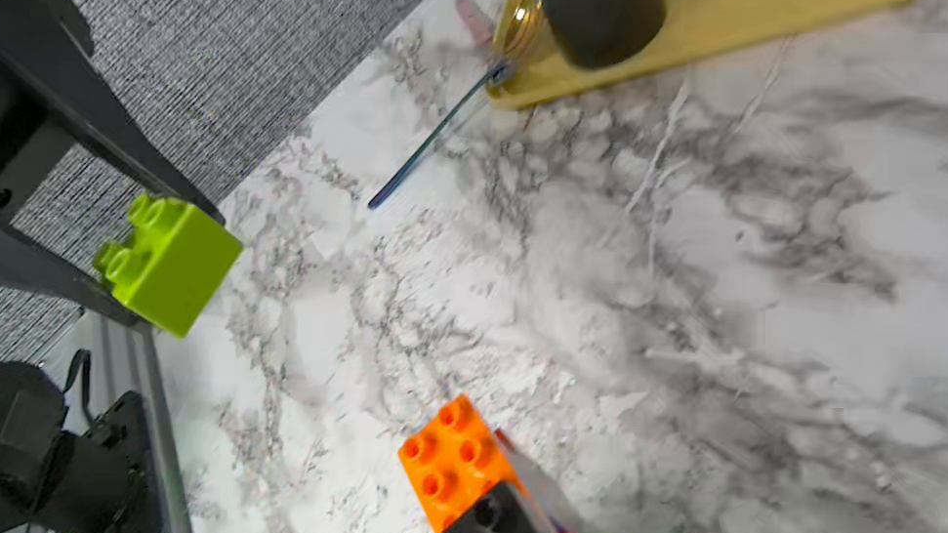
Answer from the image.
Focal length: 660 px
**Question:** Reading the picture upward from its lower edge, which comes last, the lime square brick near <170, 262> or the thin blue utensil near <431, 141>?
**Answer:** The thin blue utensil.

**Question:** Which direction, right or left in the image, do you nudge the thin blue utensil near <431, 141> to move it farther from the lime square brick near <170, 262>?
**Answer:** Right.

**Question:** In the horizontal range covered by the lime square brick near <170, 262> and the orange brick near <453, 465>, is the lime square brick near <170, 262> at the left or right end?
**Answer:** Left.

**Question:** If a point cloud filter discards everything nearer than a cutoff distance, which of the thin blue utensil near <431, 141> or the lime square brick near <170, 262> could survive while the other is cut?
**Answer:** The thin blue utensil.

